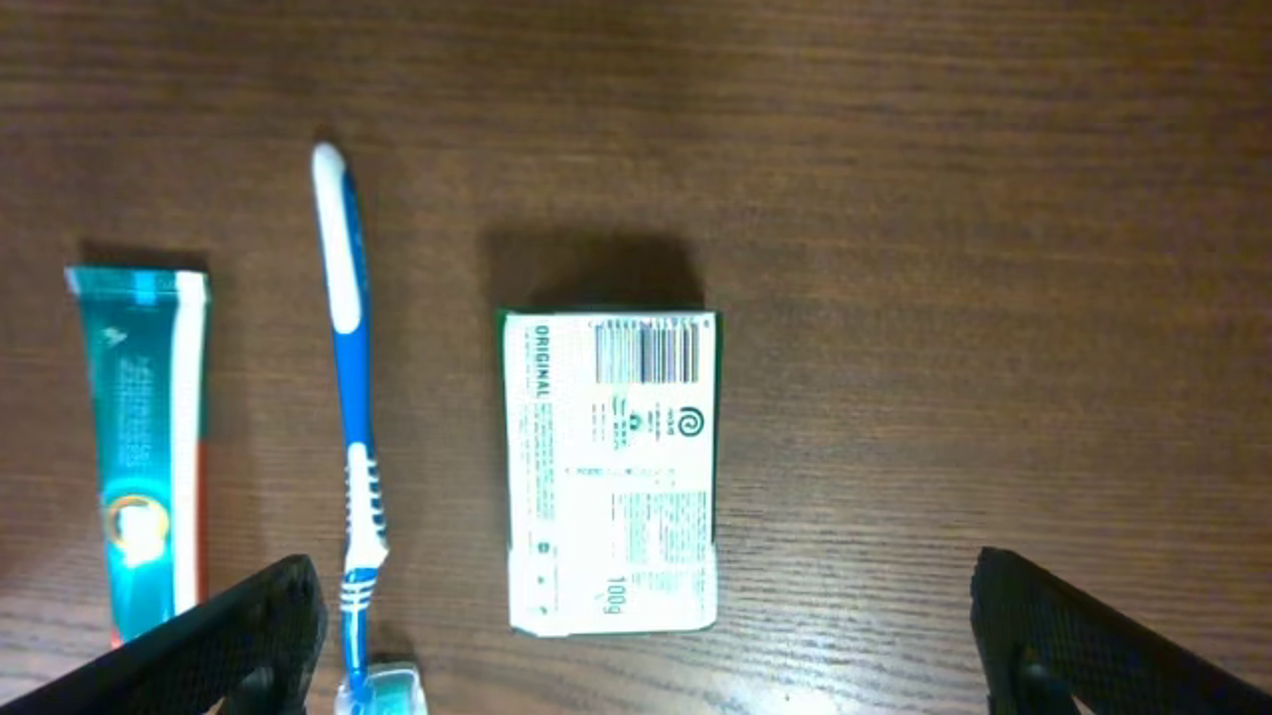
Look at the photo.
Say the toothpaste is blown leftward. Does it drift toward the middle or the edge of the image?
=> The edge.
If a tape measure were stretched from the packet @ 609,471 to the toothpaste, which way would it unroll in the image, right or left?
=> Left.
